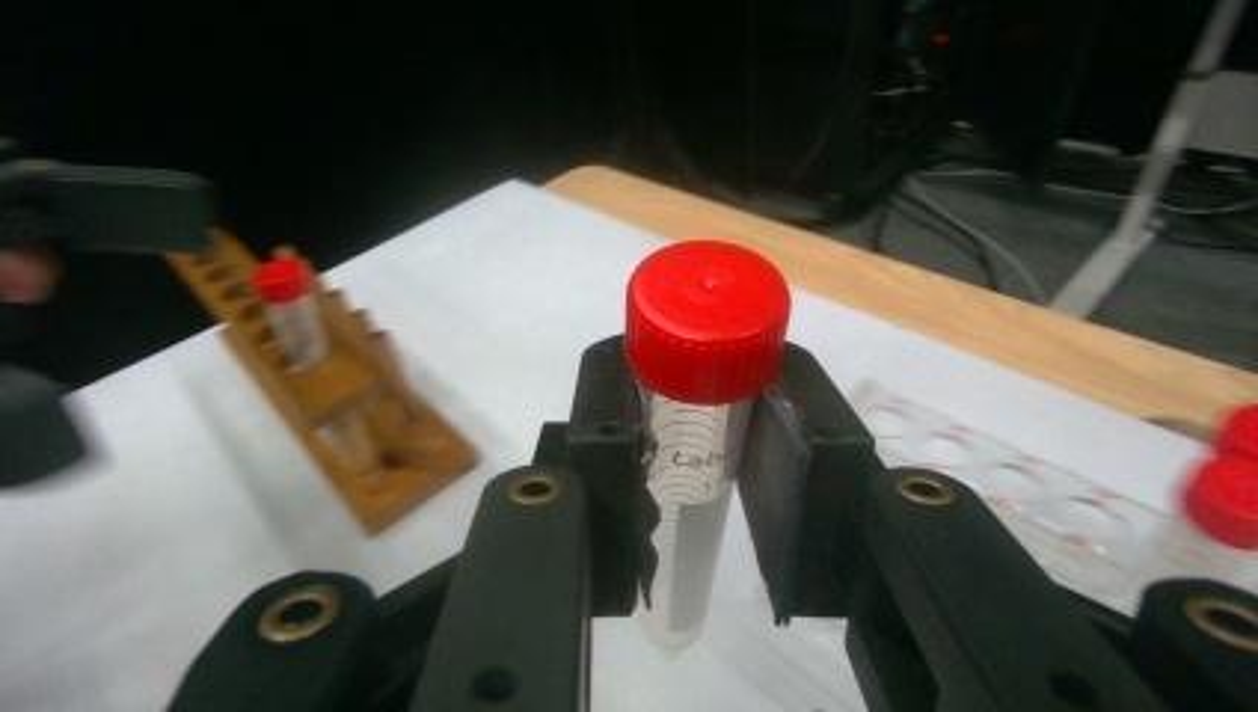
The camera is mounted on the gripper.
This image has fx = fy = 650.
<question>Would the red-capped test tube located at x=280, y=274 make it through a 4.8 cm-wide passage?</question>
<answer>yes</answer>
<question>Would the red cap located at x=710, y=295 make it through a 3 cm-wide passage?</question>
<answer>yes</answer>
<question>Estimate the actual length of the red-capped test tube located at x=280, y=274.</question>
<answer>My estimate is 5 cm.</answer>
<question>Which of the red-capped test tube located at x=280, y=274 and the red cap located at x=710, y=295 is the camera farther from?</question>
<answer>The red-capped test tube is further.</answer>
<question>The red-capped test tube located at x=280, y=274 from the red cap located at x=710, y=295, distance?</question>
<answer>About 26 cm.</answer>
